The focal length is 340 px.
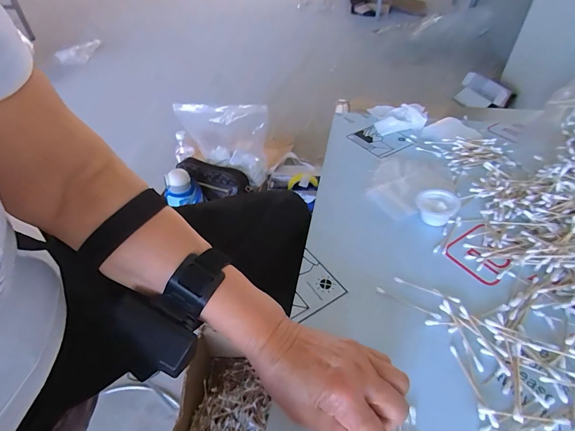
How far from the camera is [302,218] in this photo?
1.599 feet

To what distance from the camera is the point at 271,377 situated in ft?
0.866

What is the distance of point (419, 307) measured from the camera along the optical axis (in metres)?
0.370

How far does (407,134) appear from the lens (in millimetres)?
623

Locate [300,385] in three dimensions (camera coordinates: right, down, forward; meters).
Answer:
(0.010, 0.126, 0.250)

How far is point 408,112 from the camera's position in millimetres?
627

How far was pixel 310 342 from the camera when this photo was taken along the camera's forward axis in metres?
0.274

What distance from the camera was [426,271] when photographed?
1.321 ft

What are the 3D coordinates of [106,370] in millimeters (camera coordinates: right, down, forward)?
(-190, 162, 352)

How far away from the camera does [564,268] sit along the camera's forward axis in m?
0.384

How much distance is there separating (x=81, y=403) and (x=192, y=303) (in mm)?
198

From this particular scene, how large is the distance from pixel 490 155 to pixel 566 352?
1.081ft

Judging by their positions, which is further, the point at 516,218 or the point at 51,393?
the point at 516,218

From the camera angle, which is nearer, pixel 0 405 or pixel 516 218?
pixel 0 405

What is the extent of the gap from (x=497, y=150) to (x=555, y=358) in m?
0.350

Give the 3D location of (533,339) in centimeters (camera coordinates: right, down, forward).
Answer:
(24.4, 12.3, 33.3)

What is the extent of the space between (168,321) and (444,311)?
279 millimetres

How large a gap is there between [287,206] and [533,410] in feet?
1.119

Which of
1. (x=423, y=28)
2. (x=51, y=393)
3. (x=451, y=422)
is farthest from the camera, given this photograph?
(x=423, y=28)

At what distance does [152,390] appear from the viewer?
74.2 cm

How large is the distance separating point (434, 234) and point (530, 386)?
0.192 metres

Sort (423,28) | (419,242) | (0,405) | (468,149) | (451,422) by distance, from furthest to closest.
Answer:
(423,28) > (468,149) > (419,242) > (451,422) > (0,405)

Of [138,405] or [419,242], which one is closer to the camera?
[419,242]
